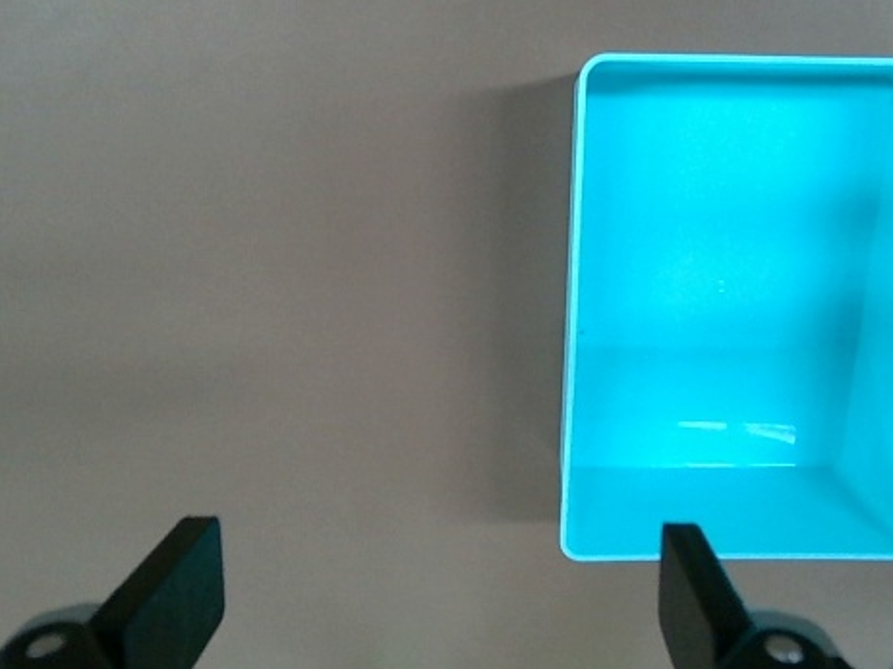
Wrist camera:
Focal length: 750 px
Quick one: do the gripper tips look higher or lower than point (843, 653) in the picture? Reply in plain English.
In the picture, the gripper tips appear higher than point (843, 653).
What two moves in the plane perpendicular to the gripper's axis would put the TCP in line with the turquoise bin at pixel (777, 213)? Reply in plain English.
212 millimetres right and 54 millimetres up, then it's aligned.
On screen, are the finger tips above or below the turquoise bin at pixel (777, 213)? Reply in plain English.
In the photo, the finger tips are below the turquoise bin at pixel (777, 213).
